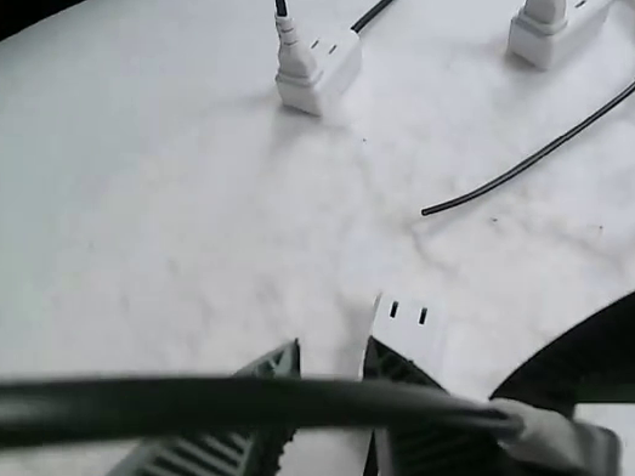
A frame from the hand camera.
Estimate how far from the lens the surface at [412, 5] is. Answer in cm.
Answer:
about 26.8 centimetres
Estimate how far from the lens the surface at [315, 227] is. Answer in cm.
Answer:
about 23.2 centimetres
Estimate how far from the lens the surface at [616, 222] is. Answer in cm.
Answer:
about 21.3 centimetres
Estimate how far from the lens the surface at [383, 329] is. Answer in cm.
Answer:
about 20.4 centimetres
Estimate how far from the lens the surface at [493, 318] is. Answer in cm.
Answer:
about 20.6 centimetres
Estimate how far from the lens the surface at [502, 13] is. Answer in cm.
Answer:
about 25.7 centimetres
